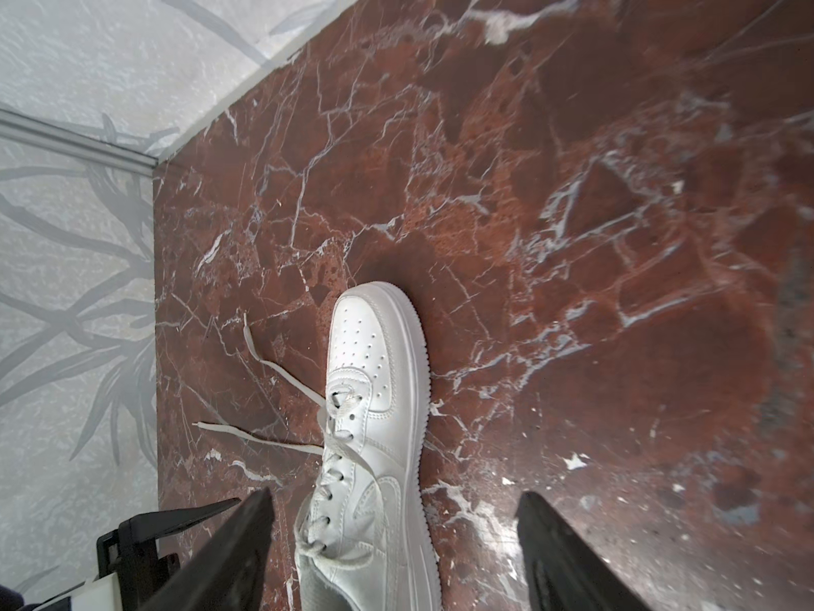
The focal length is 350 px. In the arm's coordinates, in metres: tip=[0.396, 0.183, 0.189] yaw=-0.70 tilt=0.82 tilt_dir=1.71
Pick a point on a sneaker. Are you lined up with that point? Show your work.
Sneaker: at (366, 559)
Spot straight below the gripper: (550, 398)
Offset right in the image ~ -0.095 m
Offset up in the image ~ -0.096 m
Image right, in the arm's axes = (cos(yaw), sin(yaw)) = (cos(-0.70), sin(-0.70)) = (0.765, -0.644)
Image up, in the arm's axes = (-sin(yaw), cos(yaw)) = (0.644, 0.765)
Move = offset right * image right + offset up * image up = -0.095 * (0.765, -0.644) + (-0.096) * (0.644, 0.765) = (-0.134, -0.012) m
Goal = tip + move = (0.396, 0.183) + (-0.134, -0.012) = (0.262, 0.171) m
Distance to move = sqrt((-0.134)**2 + (-0.012)**2) = 0.135 m
Lined up (within 0.02 m)? 0.135 >= 0.02, so no
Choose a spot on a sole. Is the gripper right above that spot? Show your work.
Sole: at (424, 578)
Spot straight below the gripper: (550, 398)
Offset right in the image ~ -0.090 m
Offset up in the image ~ -0.137 m
Image right, in the arm's axes = (cos(yaw), sin(yaw)) = (cos(-0.70), sin(-0.70)) = (0.765, -0.644)
Image up, in the arm's axes = (-sin(yaw), cos(yaw)) = (0.644, 0.765)
Move = offset right * image right + offset up * image up = -0.090 * (0.765, -0.644) + (-0.137) * (0.644, 0.765) = (-0.157, -0.047) m
Goal = tip + move = (0.396, 0.183) + (-0.157, -0.047) = (0.239, 0.136) m
Distance to move = sqrt((-0.157)**2 + (-0.047)**2) = 0.164 m
Lined up (within 0.02 m)? 0.164 >= 0.02, so no
